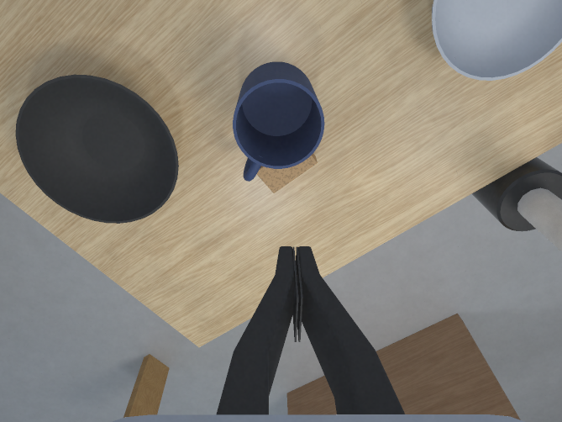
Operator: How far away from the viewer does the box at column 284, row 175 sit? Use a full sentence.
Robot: From the viewpoint of this photo, the box at column 284, row 175 is 450 mm away.
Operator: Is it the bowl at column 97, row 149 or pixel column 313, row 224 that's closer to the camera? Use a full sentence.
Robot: Comparing how far the bowl at column 97, row 149 and pixel column 313, row 224 are from the camera, the nearer is the bowl at column 97, row 149.
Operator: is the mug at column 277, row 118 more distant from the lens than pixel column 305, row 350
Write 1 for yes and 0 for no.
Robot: 0
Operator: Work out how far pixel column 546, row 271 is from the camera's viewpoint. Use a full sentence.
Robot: The camera sees pixel column 546, row 271 at a depth of 1408 mm.
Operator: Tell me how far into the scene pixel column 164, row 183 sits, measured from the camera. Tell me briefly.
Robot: Pixel column 164, row 183 is at a depth of 442 mm.
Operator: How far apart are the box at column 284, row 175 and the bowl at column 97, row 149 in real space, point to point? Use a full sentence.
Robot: Between the box at column 284, row 175 and the bowl at column 97, row 149, the distance is 227 mm.
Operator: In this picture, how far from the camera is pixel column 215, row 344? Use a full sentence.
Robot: In this image, the depth of pixel column 215, row 344 is roughly 1565 mm.
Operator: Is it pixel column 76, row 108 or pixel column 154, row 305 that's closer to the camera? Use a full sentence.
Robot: Depth-wise, of pixel column 76, row 108 and pixel column 154, row 305, the nearer is pixel column 76, row 108.
